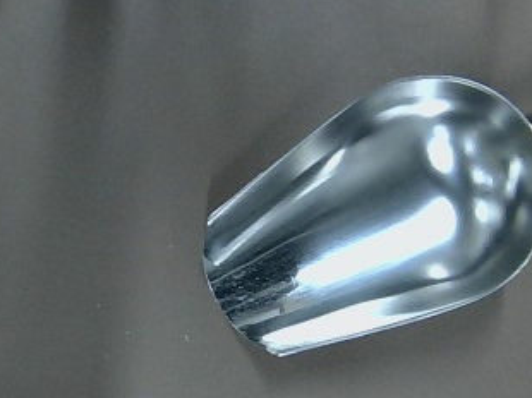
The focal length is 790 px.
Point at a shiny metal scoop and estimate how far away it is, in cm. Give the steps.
Location: (411, 208)
Edge pixels: (428, 77), (498, 287)
Span in pixels = sqrt((498 - 428)^2 + (287 - 77)^2) = 221 px
True span ≈ 9.2 cm
Depth = focal length * true span / span in pixels = 790 * 9.2 / 221 = 32.9 cm
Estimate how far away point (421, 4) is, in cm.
37.1
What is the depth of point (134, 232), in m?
0.372
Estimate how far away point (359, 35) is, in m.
0.372
